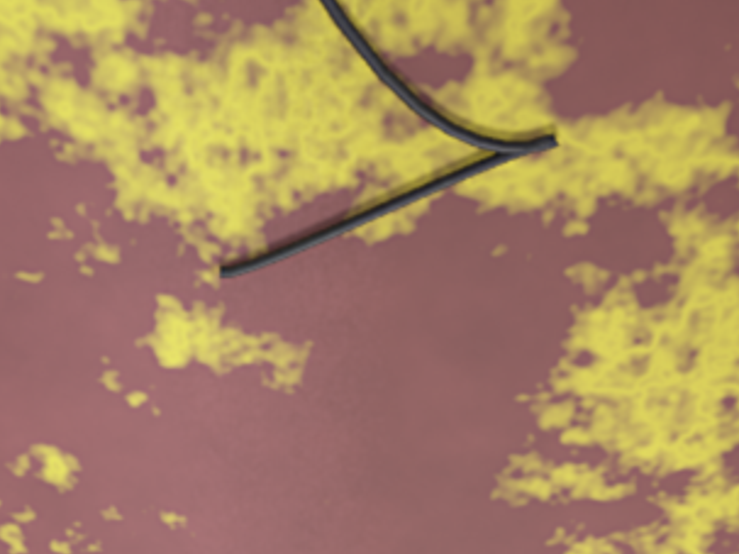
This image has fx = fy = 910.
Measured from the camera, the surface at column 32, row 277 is 17in away.
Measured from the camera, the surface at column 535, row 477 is 19in away.
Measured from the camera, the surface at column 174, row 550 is 20in away.
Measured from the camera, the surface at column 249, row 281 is 17in away.
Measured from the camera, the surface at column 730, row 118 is 16in away.
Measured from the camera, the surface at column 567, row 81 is 15in away.
